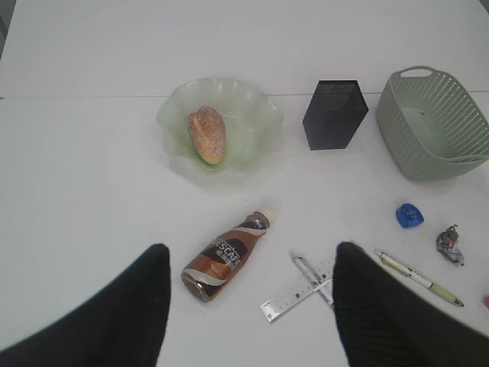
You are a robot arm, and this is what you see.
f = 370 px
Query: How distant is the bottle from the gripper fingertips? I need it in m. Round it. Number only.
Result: 0.40
